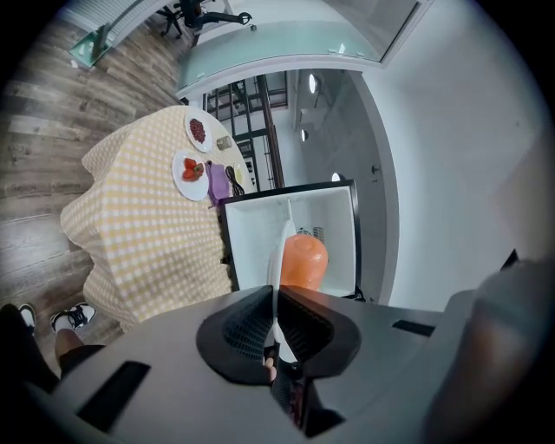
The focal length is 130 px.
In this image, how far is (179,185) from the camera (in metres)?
0.26

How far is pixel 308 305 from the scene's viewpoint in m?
0.07

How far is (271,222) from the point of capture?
56.8 cm

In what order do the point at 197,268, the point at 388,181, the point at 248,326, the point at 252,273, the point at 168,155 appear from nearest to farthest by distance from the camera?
the point at 248,326 < the point at 168,155 < the point at 197,268 < the point at 252,273 < the point at 388,181

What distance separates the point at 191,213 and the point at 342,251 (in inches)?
18.31

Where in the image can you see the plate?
(282, 252)

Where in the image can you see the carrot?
(303, 263)

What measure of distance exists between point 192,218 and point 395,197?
1551 millimetres

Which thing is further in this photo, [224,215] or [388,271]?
[388,271]

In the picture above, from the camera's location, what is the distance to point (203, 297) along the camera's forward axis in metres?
0.28

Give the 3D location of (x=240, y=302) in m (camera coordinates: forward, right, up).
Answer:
(0.076, -0.024, -0.052)

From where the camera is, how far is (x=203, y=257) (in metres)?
0.31

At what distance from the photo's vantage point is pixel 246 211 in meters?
0.54

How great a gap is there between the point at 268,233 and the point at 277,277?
469 mm

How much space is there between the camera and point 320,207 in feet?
1.79

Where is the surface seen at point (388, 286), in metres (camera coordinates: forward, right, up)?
(1.110, 1.248, -0.728)

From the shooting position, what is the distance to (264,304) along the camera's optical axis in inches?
3.56

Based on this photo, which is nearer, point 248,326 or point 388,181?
point 248,326

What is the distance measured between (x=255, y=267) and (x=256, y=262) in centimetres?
3.1
